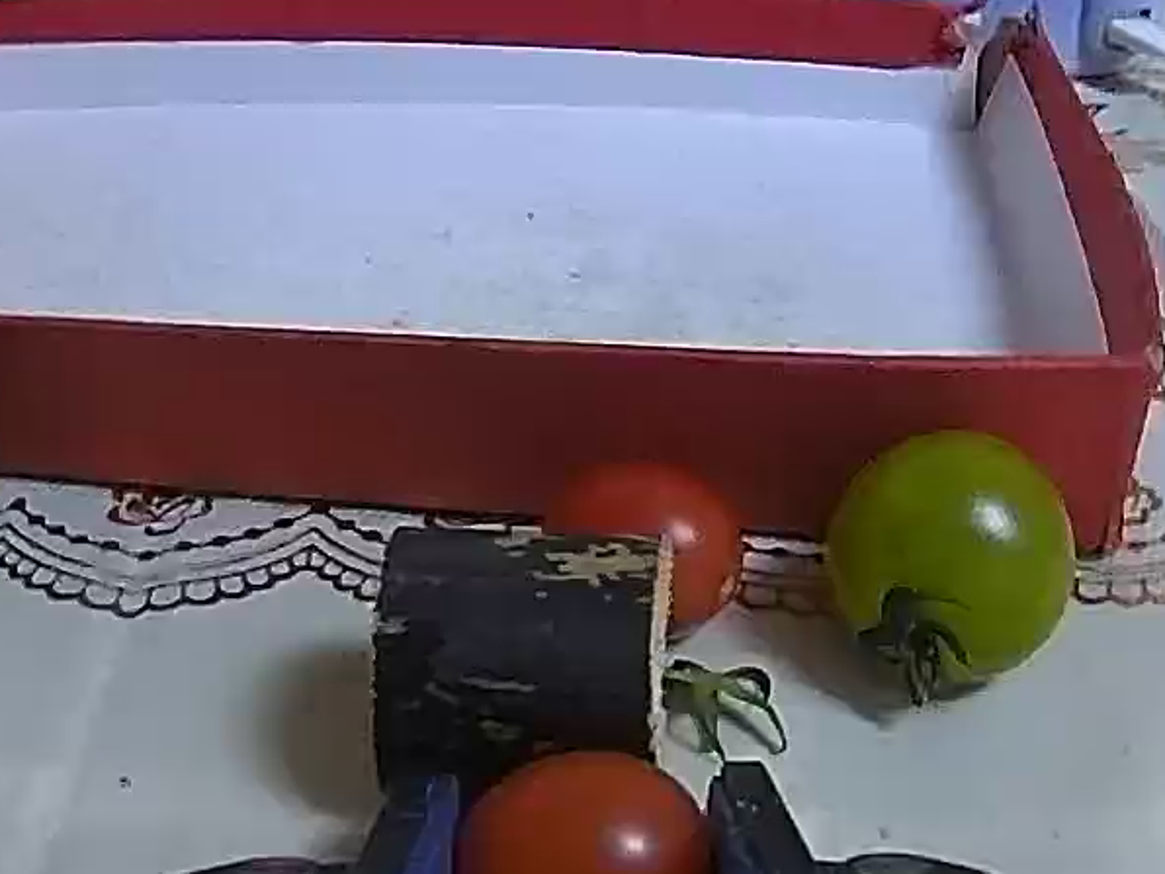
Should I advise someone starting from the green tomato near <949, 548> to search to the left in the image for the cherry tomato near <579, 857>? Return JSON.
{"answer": "yes"}
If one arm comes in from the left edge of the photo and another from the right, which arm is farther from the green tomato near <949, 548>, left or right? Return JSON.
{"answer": "left"}
